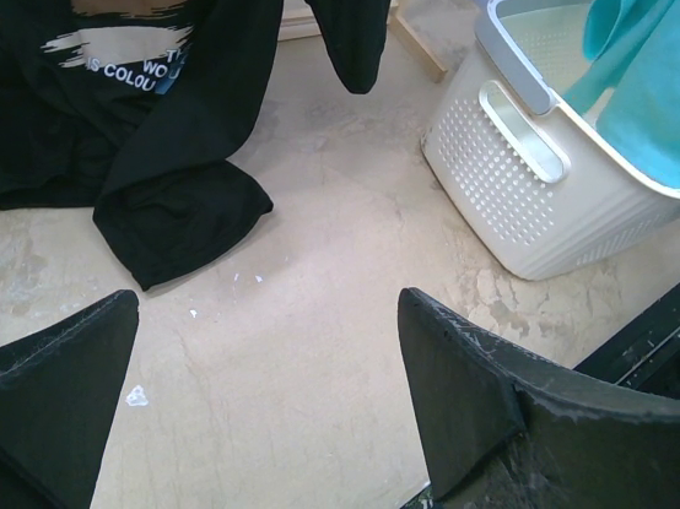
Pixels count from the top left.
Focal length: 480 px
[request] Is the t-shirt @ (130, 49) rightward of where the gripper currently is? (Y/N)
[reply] N
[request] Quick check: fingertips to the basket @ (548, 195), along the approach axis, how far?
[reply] Estimated 9.2 inches.
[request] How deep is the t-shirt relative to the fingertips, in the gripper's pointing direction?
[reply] 13.8 inches ahead.
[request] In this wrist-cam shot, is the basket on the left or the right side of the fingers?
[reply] The answer is right.
